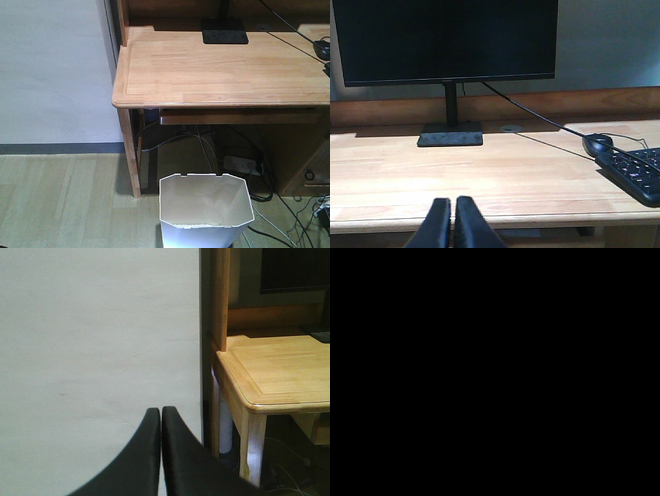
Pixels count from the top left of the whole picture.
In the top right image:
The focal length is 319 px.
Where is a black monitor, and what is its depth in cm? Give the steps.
Pixel: (444, 37)
Opposite edges: (342, 70), (554, 70)
Size in pixels = 554 - 342 = 212 px
Physical size ≈ 52.7 cm
Depth = focal length · physical size / size in pixels = 319 · 52.7 / 212 = 79.3 cm
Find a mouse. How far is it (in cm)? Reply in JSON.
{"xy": [597, 144], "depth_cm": 71.7}
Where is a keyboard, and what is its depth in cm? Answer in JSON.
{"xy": [633, 173], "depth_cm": 57.5}
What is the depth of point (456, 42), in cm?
78.0
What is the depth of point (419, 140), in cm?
84.0
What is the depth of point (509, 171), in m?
0.67
